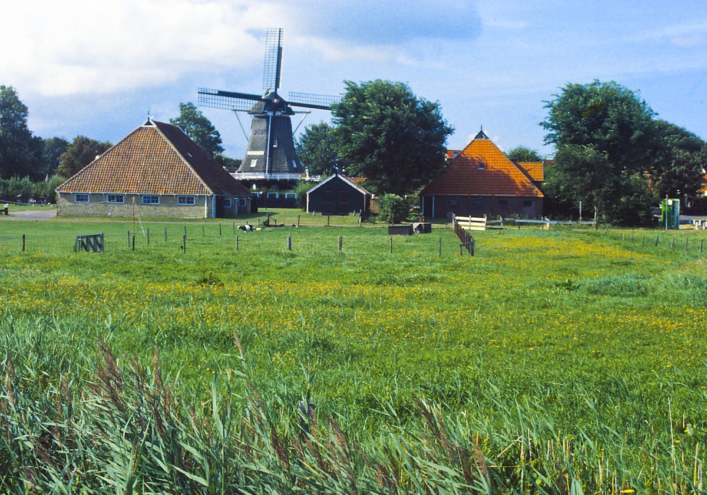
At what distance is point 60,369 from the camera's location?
5.77 meters

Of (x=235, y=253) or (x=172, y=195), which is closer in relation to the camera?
(x=235, y=253)

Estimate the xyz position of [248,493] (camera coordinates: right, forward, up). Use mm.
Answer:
(-514, 3115, -1204)

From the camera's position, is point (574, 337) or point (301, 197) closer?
point (574, 337)

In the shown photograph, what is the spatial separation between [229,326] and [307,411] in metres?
6.78

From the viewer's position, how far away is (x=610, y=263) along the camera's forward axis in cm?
2320

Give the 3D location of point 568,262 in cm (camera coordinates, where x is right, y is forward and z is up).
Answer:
(807, 2395, -55)

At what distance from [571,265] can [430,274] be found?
6460mm

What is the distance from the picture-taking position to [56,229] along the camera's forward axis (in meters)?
43.1

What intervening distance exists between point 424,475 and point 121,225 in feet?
165

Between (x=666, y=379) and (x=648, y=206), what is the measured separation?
5039 centimetres

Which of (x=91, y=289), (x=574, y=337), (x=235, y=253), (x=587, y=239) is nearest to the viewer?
(x=574, y=337)

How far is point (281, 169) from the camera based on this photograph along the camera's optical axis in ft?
260

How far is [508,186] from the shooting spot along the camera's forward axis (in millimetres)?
59375

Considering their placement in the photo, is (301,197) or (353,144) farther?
(301,197)

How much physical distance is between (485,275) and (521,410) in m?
14.7

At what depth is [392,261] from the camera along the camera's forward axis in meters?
23.3

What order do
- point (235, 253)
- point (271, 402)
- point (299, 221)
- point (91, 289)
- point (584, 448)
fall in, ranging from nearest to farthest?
1. point (584, 448)
2. point (271, 402)
3. point (91, 289)
4. point (235, 253)
5. point (299, 221)

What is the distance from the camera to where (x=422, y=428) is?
423 centimetres

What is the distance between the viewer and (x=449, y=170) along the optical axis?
60938mm

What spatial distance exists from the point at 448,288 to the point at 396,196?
38.5 meters

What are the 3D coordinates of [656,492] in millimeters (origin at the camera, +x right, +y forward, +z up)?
(1624, 3422, -1316)

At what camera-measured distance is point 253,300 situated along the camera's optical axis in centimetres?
1386
